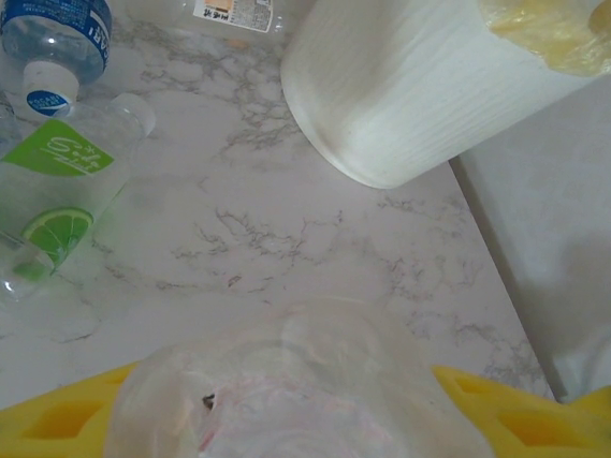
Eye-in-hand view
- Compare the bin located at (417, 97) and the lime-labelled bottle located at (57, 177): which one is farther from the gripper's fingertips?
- the bin
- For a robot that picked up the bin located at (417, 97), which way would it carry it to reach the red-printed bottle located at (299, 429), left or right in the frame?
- left
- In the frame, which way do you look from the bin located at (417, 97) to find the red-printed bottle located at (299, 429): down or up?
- down
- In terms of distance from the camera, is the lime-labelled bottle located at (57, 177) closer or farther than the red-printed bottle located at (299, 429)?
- farther
